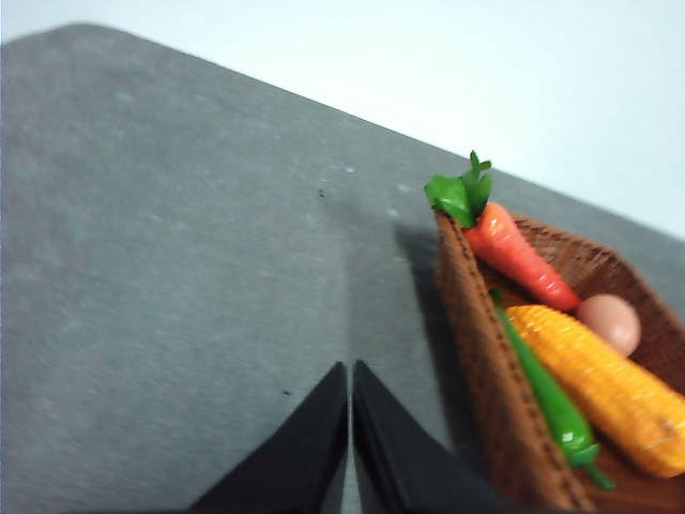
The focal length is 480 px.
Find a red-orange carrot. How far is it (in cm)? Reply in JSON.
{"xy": [519, 258], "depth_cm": 39.2}
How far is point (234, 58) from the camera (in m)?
0.691
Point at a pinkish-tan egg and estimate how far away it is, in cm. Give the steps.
Location: (610, 322)
Endpoints: (587, 299), (639, 340)
Span in the image = sqrt((639 - 587)^2 + (340 - 299)^2) = 66 px
Physical span ≈ 4.9 cm
Depth = focal length * physical span / span in the image = 480 * 4.9 / 66 = 35.6 cm
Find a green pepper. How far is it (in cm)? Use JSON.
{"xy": [551, 402], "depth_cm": 27.6}
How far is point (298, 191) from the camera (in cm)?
47.1
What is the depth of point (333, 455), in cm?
9.6
